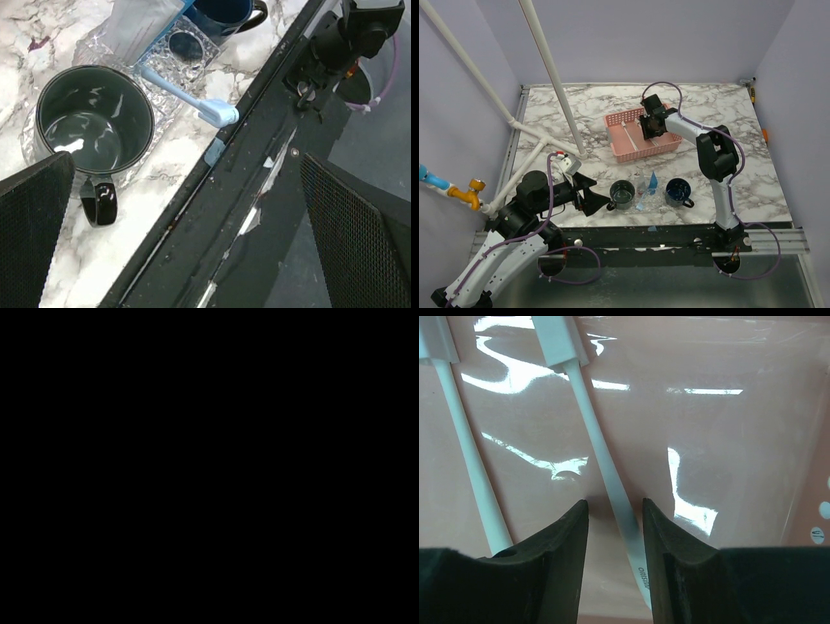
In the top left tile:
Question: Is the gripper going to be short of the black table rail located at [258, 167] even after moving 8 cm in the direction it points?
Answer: yes

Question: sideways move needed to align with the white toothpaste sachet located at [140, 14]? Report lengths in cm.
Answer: left 4.1 cm

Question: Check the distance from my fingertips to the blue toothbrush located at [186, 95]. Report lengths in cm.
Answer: 17.9 cm

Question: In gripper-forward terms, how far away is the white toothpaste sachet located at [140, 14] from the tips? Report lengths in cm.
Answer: 16.4 cm

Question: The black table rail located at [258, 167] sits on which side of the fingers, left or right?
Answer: right

